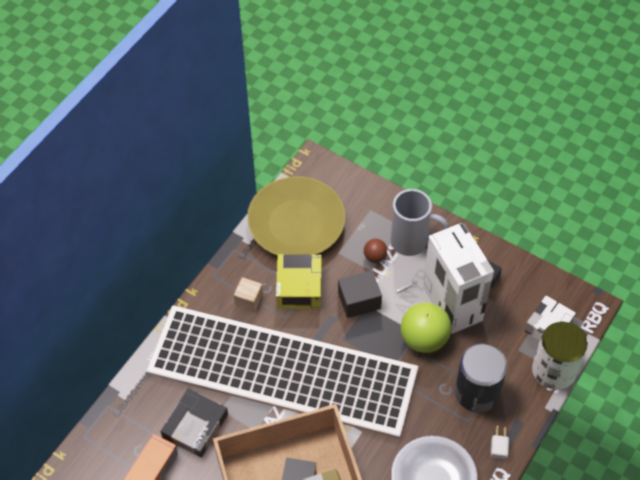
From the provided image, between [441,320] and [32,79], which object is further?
[32,79]

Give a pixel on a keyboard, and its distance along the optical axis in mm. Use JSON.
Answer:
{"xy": [283, 370], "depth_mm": 1975}

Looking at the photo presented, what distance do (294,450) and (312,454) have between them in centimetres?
3.0

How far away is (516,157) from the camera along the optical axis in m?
3.139

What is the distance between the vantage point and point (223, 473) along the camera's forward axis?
5.962 feet

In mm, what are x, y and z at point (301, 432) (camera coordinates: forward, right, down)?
(1918, -30, 311)

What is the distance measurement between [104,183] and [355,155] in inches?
50.39

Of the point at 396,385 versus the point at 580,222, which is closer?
the point at 396,385

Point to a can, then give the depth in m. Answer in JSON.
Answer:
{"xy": [480, 377], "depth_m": 1.862}

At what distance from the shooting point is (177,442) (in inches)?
75.12

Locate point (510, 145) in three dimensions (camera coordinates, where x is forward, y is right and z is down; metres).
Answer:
(3.161, 0.507, -0.251)

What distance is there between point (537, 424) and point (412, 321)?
0.263m

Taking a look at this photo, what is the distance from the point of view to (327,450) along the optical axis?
75.31 inches

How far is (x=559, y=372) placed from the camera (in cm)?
191.2

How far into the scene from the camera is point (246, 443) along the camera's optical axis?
74.37 inches

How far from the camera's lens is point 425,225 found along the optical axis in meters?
2.047

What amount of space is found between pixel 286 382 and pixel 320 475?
232 mm

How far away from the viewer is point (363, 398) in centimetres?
194.9

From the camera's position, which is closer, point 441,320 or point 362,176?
point 441,320
